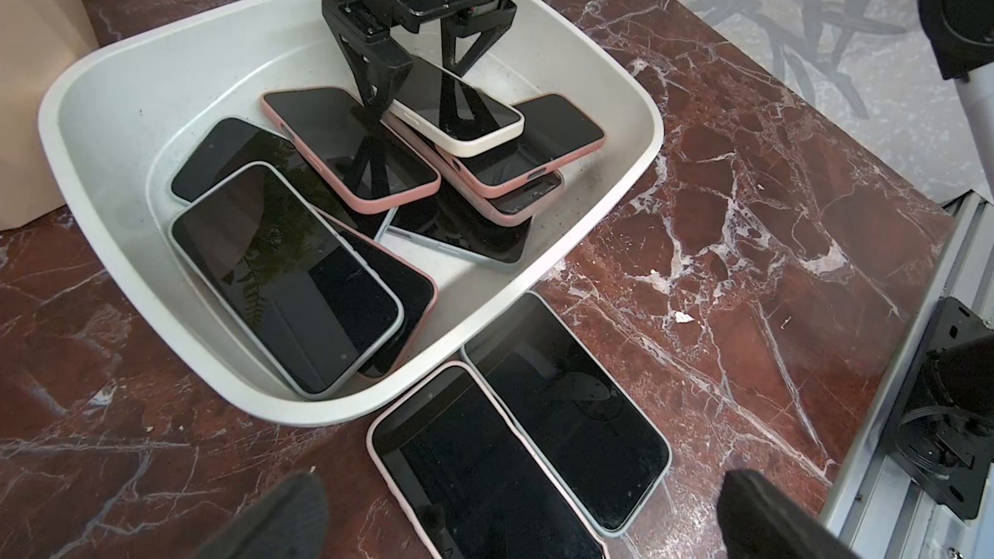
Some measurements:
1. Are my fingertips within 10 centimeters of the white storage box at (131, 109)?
no
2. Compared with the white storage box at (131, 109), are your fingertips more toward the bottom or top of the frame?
bottom
